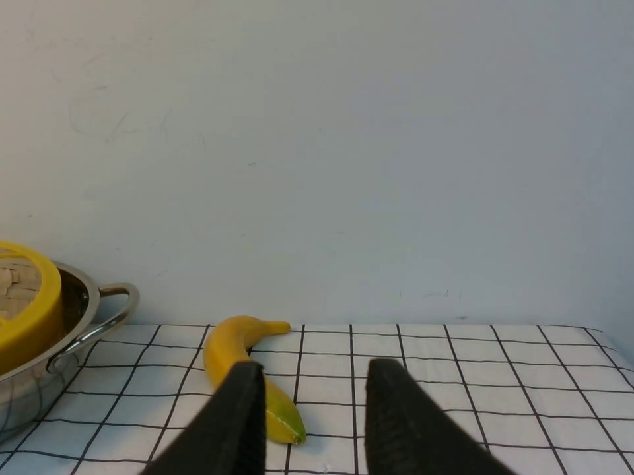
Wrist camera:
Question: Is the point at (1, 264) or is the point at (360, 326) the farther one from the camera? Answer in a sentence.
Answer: The more distant is the point at (360, 326).

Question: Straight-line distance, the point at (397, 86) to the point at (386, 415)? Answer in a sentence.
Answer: That's roughly 45.6 cm.

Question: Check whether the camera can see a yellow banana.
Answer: yes

